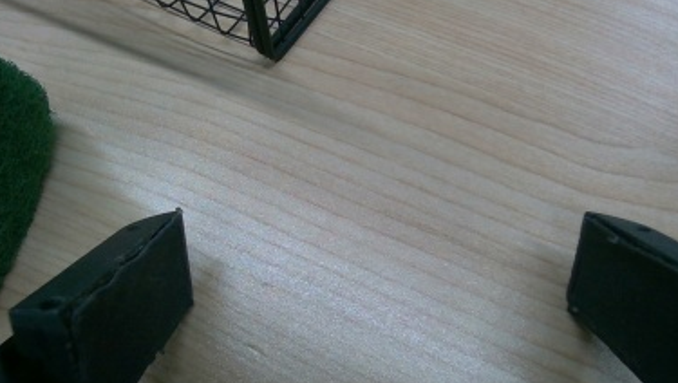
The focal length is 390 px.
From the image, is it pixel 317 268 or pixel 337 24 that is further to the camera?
pixel 337 24

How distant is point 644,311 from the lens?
0.065 meters

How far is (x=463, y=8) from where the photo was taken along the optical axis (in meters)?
0.145

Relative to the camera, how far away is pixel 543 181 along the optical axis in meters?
0.110

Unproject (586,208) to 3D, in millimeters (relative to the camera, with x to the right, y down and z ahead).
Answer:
(68, 5, 105)

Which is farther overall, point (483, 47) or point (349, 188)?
point (483, 47)

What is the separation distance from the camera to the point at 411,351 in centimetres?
8.9

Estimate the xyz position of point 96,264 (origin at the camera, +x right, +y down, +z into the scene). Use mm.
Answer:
(-38, 12, 62)

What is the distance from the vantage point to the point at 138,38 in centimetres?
14.0

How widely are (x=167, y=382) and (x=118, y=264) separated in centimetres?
4.0

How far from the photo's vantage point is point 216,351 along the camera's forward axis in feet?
0.295

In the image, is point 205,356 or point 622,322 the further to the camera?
point 205,356

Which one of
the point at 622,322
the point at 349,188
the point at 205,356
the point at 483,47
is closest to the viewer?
the point at 622,322

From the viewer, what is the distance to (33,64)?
0.135m

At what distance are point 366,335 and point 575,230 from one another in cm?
6.2

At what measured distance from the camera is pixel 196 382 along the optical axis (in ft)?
0.285

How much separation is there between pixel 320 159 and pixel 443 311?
2.09 inches

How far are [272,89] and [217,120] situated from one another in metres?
0.020

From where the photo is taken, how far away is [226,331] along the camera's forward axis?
0.302 feet

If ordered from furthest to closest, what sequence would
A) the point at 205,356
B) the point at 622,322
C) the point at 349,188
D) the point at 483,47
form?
the point at 483,47, the point at 349,188, the point at 205,356, the point at 622,322

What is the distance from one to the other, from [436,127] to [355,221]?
0.040 meters

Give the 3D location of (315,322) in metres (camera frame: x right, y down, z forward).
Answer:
(-0.006, 0.031, 0.093)

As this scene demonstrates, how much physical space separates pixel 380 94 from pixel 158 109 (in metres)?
0.070
